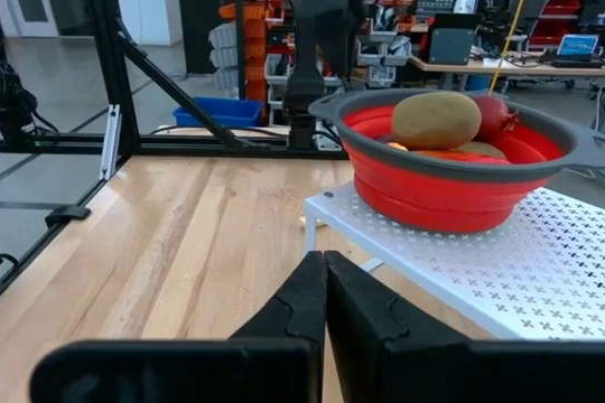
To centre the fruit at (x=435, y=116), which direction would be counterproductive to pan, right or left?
left

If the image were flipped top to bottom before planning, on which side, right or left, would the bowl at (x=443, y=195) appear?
right

